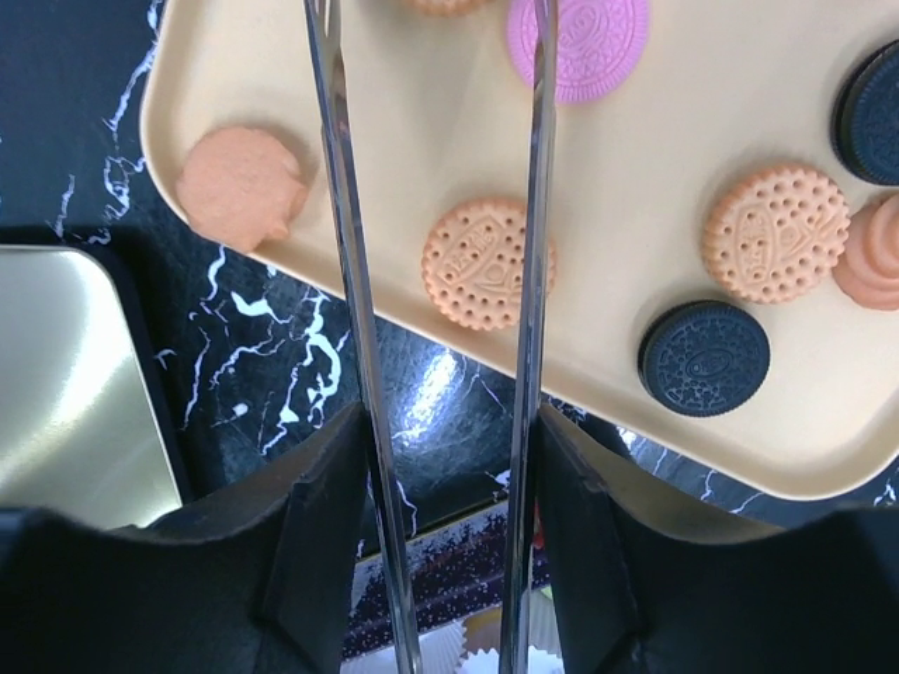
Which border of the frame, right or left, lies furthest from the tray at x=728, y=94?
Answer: Left
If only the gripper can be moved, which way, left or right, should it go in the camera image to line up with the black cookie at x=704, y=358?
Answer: Right
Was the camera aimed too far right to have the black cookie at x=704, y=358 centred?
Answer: No
